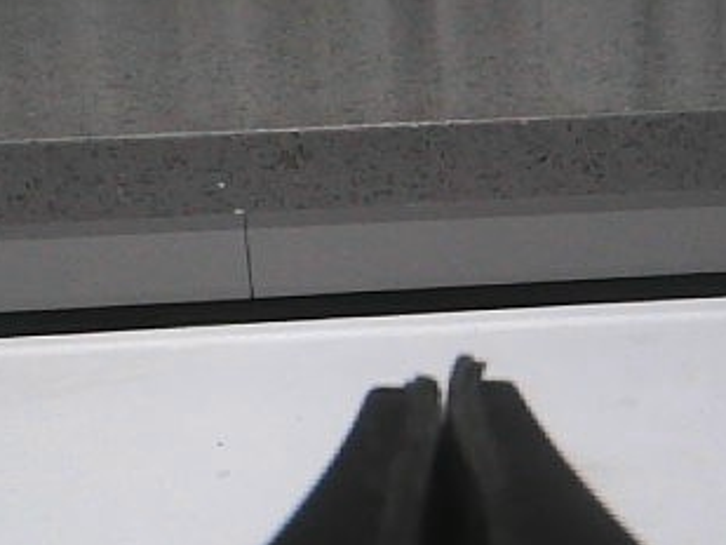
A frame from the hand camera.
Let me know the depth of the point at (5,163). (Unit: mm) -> 498 mm, roughly.
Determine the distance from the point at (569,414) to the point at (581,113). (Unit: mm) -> It comes to 130 mm.
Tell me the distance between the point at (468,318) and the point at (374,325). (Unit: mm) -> My estimate is 43 mm.
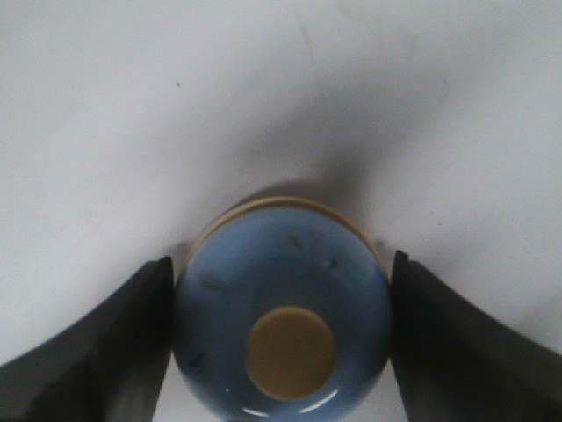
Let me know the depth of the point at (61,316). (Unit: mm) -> 122 mm, roughly.
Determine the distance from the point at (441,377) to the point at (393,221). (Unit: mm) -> It comes to 52 mm.
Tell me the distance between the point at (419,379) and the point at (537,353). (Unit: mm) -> My estimate is 32 mm.
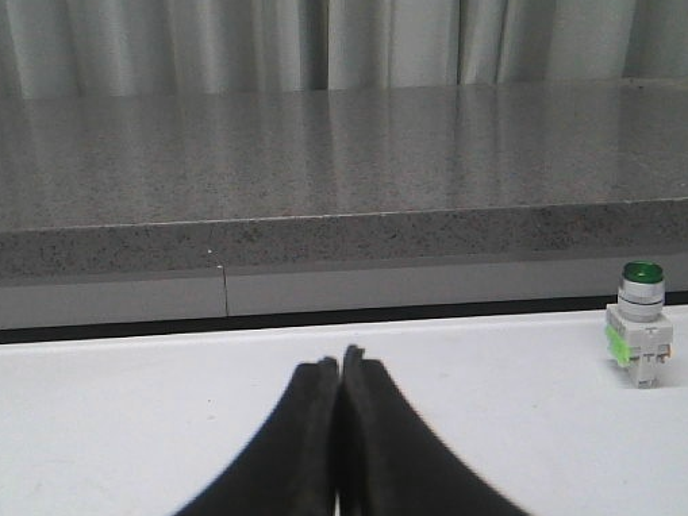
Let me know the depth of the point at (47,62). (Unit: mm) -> 1029 mm, roughly.
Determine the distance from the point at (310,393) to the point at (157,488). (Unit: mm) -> It comes to 308 mm.
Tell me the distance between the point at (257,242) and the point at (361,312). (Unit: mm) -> My estimate is 108 mm.
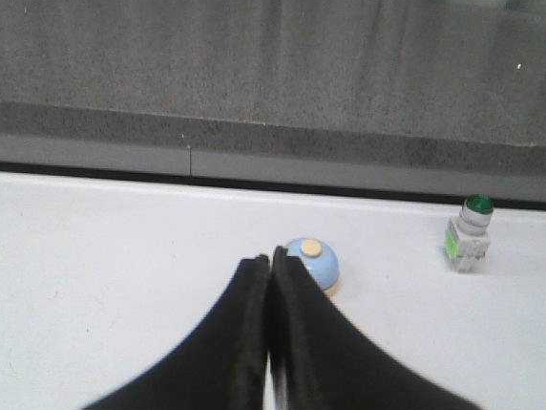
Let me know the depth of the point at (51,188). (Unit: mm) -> 509 mm, roughly.
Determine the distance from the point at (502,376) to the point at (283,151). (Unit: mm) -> It comes to 287 mm.
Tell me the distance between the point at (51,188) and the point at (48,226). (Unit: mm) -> My estimate is 62 mm.
